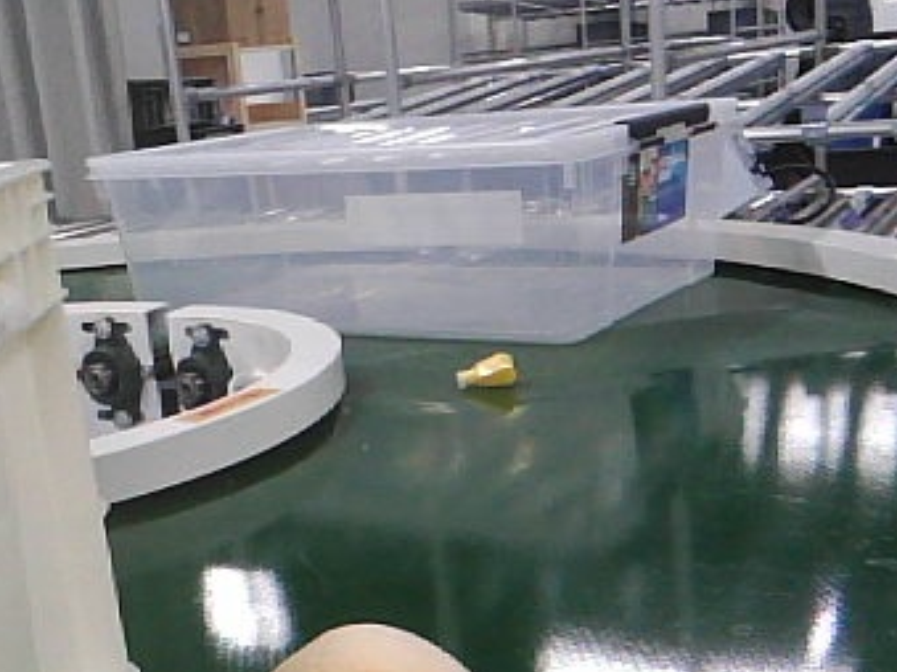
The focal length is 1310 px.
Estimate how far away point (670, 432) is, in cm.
86.3
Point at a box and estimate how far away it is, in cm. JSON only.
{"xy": [488, 223], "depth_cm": 123.8}
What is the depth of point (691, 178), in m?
1.319
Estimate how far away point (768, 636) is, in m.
0.545
